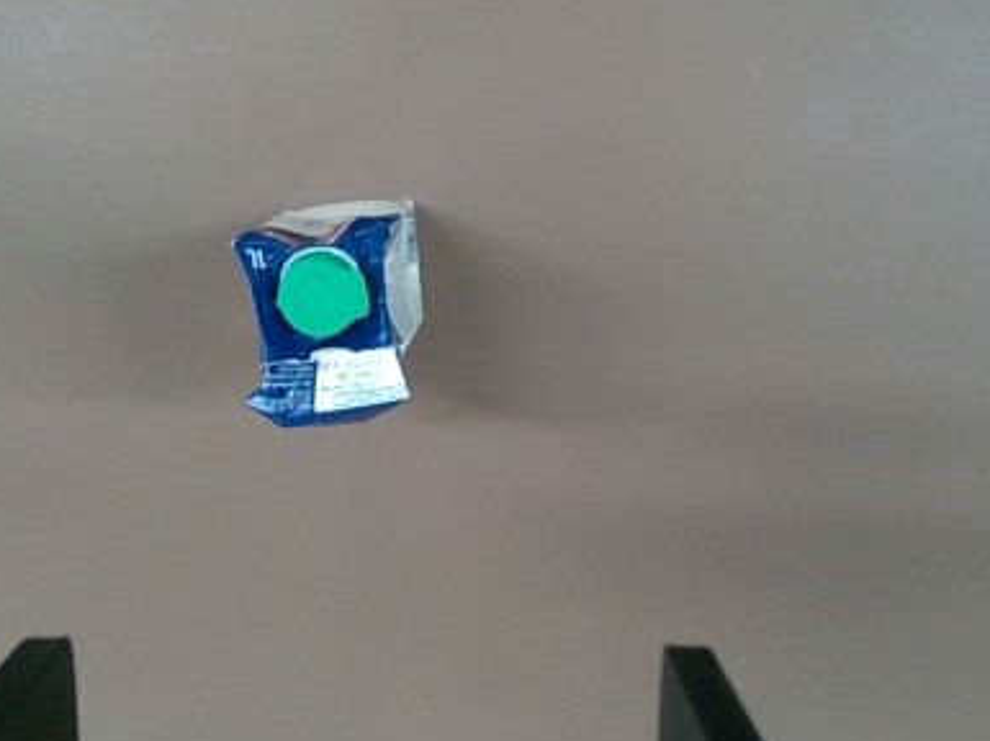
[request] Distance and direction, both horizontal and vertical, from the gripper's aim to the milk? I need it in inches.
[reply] left 1.2; up 1.2
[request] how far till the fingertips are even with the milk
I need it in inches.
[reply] 8.4
